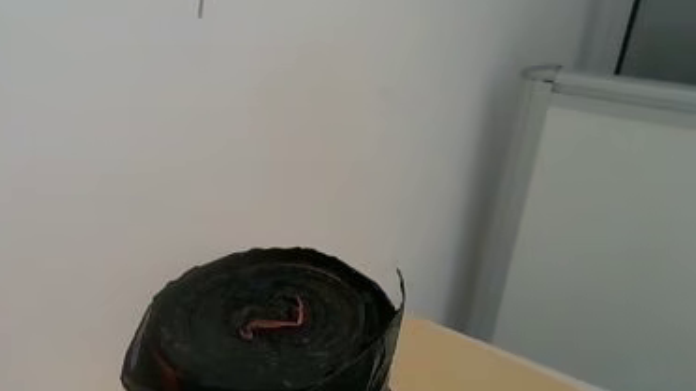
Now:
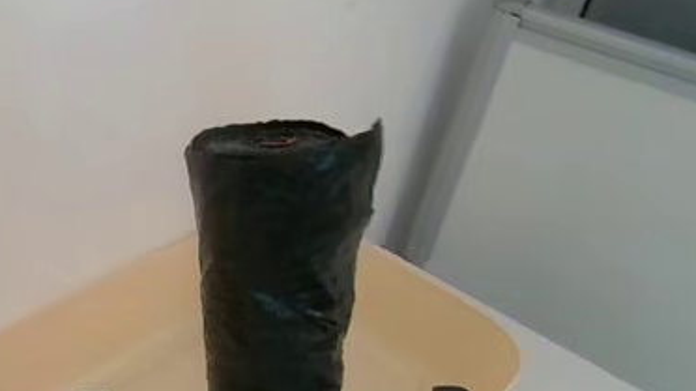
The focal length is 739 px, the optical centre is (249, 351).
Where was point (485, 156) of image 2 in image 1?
[538, 222]
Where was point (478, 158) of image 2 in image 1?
[530, 225]
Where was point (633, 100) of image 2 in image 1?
[686, 147]
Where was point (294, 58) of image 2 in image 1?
[330, 146]
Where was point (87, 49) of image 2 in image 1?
[122, 155]
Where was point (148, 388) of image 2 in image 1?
out of view
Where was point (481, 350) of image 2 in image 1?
out of view
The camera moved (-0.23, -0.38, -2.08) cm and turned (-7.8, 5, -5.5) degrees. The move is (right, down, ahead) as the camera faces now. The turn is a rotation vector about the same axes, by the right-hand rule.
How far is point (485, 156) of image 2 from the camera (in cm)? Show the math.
Same point in image 1: (538, 222)
Lens distortion: small
Without the rotation = (538, 222) rotated by (7.8, -5, 5.5) degrees = (489, 147)
Parallax in y = 147 − 156 = -9 px, too small to triangulate
Depth ≈ 82.4 cm
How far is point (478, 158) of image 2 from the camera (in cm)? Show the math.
Same point in image 1: (530, 225)
Lens distortion: small
Without the rotation = (530, 225) rotated by (7.8, -5, 5.5) degrees = (481, 149)
Parallax in y = 149 − 158 = -9 px, too small to triangulate
Depth ≈ 82.9 cm
